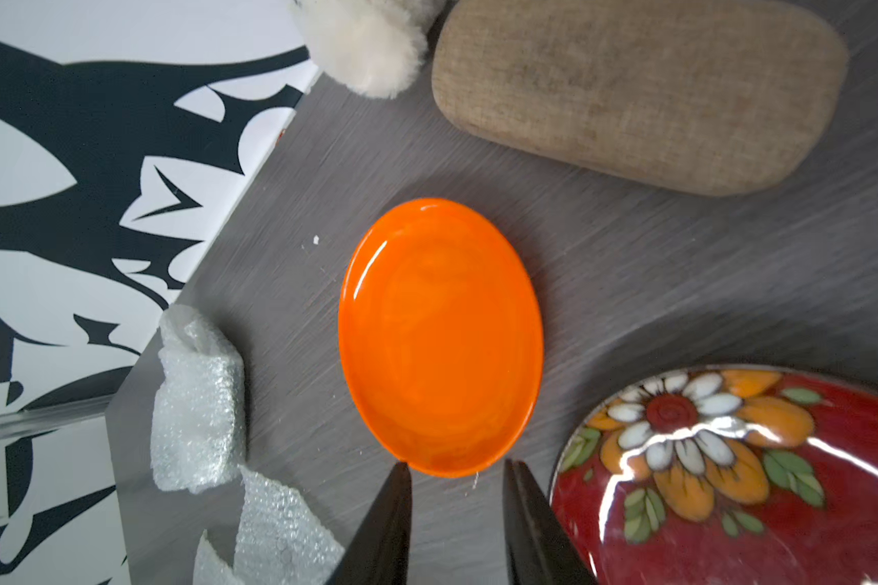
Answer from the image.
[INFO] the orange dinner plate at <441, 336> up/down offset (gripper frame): 4.1 centimeters down
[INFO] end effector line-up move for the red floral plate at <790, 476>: 11.3 centimeters to the right, 2.6 centimeters down
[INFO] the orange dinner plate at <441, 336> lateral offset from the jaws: 2.1 centimeters to the left
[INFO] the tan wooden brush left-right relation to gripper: right
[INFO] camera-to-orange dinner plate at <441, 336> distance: 21.8 centimeters
